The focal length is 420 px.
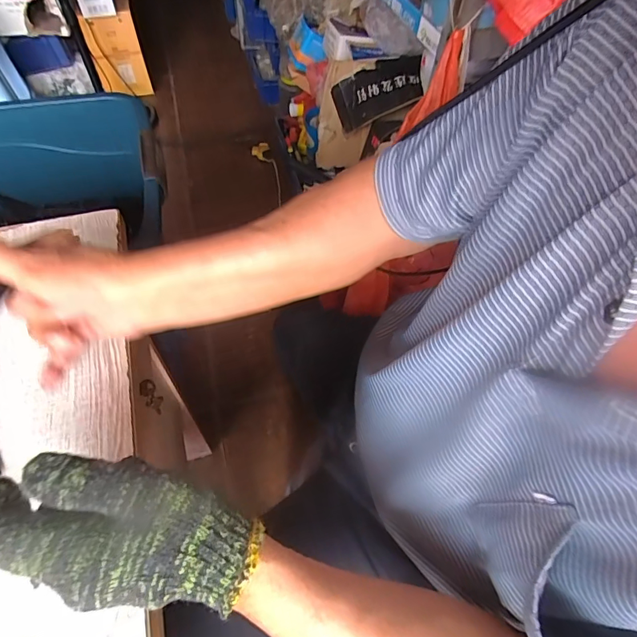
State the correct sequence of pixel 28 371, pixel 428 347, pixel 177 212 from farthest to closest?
pixel 177 212, pixel 28 371, pixel 428 347

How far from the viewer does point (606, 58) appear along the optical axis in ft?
0.681

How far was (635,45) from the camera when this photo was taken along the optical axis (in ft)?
0.665

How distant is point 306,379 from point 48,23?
6.290 feet

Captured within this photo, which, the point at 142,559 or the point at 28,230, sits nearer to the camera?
the point at 142,559

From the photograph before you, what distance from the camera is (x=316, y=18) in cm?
116.8

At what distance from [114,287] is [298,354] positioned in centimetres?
84.7

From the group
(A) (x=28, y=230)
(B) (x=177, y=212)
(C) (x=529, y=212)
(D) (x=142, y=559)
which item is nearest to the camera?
(D) (x=142, y=559)

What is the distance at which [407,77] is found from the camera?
806 mm

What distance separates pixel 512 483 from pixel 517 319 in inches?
4.17

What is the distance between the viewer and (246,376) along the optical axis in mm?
1105

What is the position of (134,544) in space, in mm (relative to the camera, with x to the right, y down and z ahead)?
(-99, 122, 226)

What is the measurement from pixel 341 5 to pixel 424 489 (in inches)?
47.95

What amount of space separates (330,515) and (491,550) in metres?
0.242

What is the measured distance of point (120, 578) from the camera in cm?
22.4

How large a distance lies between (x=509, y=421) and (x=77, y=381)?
343mm

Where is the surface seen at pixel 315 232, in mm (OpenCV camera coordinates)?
(-2, -70, 340)

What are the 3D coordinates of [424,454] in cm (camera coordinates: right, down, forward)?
(8.2, 10.4, 32.2)

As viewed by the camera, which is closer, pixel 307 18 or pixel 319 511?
pixel 319 511

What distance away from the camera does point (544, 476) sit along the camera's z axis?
0.238 metres

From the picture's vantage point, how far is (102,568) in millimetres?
220

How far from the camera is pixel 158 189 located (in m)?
0.600
